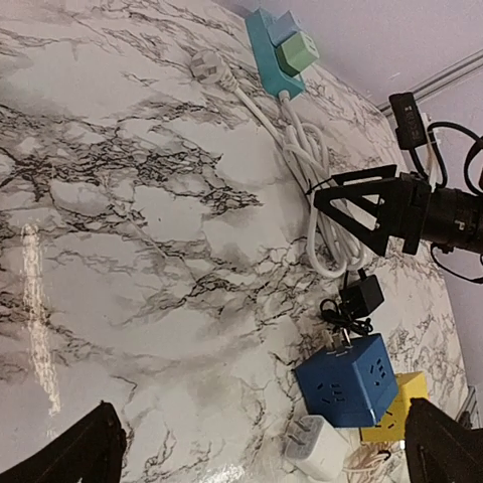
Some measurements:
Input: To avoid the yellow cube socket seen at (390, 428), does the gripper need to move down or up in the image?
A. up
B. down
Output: A.
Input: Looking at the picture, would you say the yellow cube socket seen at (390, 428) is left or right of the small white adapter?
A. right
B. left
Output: A.
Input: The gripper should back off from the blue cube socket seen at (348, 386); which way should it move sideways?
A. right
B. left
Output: B.
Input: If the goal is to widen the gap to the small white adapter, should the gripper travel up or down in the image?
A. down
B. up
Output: B.
